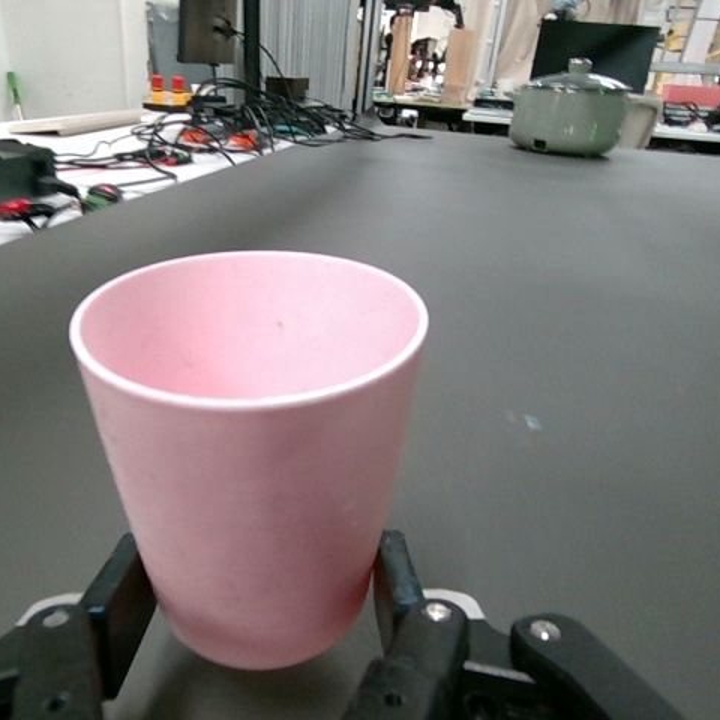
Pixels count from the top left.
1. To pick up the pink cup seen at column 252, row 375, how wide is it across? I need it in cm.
For the pink cup seen at column 252, row 375, the width is 5.9 centimetres.
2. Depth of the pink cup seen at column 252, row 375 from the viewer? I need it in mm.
The z-distance from the camera to the pink cup seen at column 252, row 375 is 160 millimetres.
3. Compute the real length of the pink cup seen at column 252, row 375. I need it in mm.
The estimated length of the pink cup seen at column 252, row 375 is 96 millimetres.
